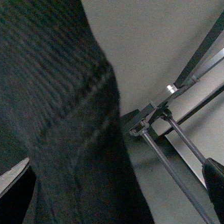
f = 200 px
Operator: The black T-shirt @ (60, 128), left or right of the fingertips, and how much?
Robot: 22 mm left
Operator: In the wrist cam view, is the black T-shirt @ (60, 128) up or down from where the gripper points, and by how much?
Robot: 35 mm up
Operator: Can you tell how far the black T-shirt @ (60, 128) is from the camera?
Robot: Around 61 mm
